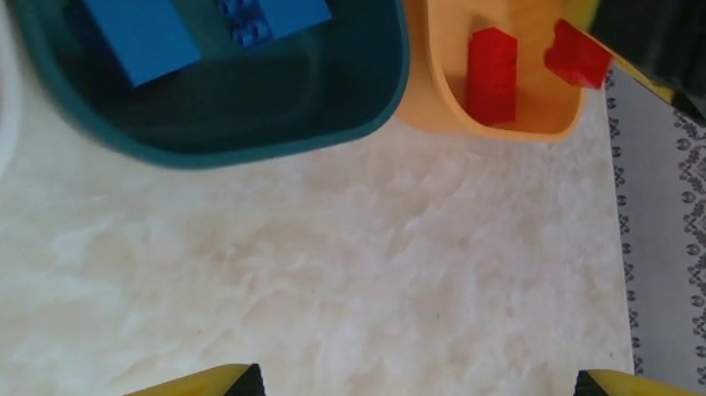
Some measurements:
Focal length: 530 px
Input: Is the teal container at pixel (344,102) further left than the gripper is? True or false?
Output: true
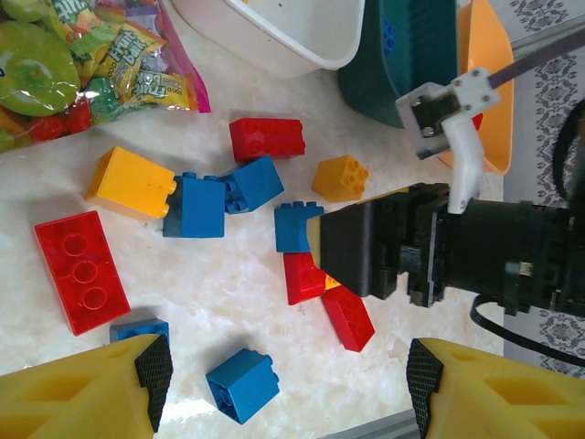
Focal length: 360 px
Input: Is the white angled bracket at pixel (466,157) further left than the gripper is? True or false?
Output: false
